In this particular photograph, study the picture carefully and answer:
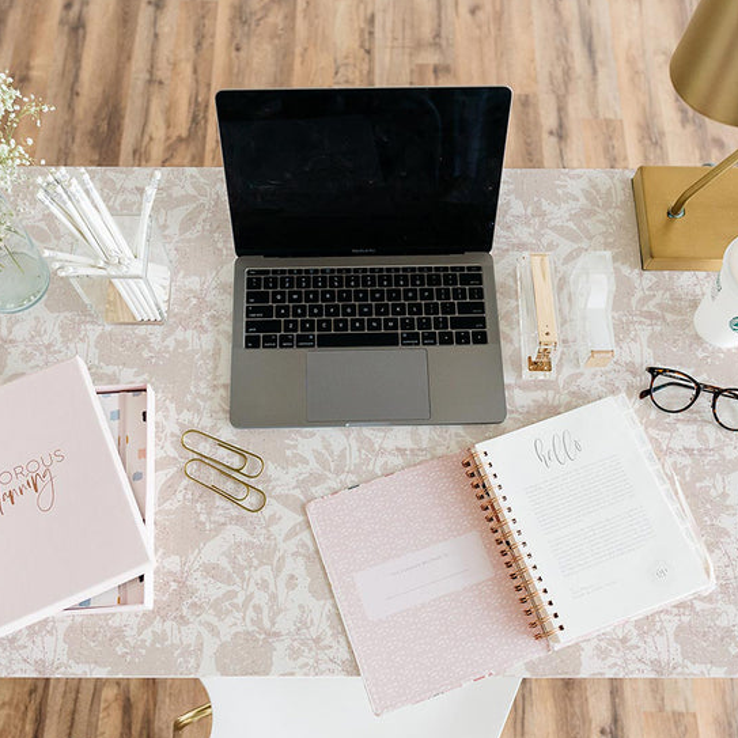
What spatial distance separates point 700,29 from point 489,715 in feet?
2.90

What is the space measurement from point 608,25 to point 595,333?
1.44 m

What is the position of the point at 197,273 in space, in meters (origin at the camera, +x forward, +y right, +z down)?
(1.15, -0.24, -0.13)

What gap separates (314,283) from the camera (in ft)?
3.68

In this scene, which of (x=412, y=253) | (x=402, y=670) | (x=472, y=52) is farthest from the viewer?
(x=472, y=52)

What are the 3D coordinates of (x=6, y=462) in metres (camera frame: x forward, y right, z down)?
(0.94, -0.42, 0.11)

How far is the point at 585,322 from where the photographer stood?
3.63 feet

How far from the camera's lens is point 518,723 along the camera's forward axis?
5.17 feet

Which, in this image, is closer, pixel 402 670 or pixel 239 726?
pixel 402 670

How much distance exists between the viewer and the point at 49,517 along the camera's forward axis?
92 centimetres

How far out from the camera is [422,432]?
1.07 m

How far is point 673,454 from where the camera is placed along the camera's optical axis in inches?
41.5

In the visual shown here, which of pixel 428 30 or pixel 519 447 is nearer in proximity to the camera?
pixel 519 447

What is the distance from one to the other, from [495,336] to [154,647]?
1.88ft

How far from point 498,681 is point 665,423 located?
42 centimetres

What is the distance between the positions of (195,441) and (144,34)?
4.98ft

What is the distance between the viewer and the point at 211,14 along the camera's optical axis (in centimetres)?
220

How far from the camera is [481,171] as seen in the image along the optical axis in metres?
1.02

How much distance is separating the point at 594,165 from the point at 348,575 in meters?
1.41

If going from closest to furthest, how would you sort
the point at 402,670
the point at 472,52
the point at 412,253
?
the point at 402,670
the point at 412,253
the point at 472,52

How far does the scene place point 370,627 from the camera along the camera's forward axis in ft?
3.17

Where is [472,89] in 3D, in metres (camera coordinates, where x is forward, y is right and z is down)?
(0.95, 0.12, -0.32)

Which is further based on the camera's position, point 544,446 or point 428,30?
point 428,30
